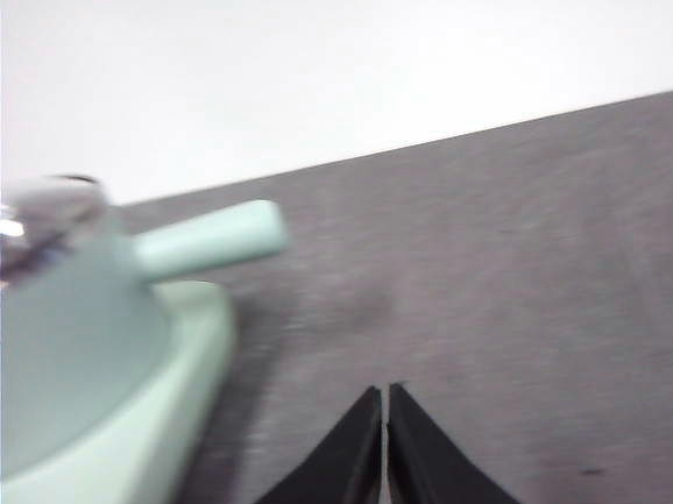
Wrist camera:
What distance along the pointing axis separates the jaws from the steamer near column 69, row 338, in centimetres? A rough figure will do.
Moving straight along its axis, the tool tip reaches the level of the steamer near column 69, row 338 after 11 cm.
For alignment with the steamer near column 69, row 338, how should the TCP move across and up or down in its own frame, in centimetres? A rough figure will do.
The sideways and vertical offset from the gripper's axis to the steamer near column 69, row 338 is 15 cm left and 4 cm down.
